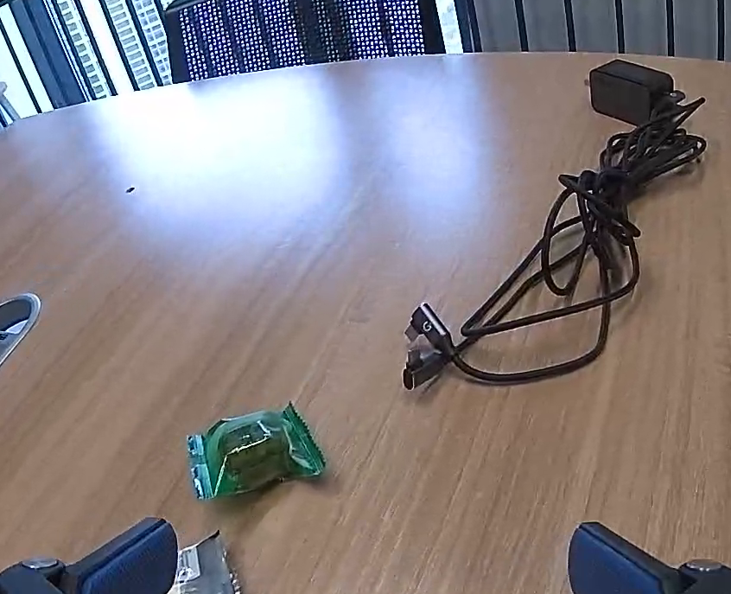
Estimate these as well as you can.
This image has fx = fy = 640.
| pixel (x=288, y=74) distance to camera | 78 cm |
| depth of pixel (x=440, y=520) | 27 cm |
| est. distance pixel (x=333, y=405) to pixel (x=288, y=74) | 56 cm |
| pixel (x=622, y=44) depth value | 133 cm |
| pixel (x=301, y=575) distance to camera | 26 cm |
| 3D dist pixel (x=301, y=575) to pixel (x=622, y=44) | 142 cm |
